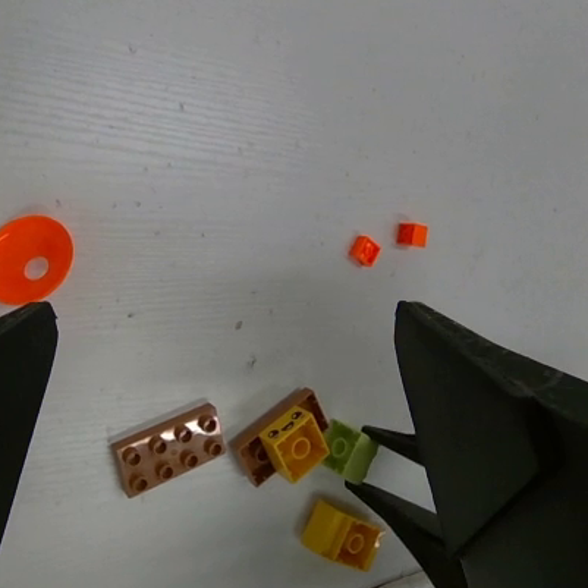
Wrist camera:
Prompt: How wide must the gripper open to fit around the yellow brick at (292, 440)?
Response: 3.6 cm

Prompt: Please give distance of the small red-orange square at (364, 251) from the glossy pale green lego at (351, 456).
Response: 13.6 cm

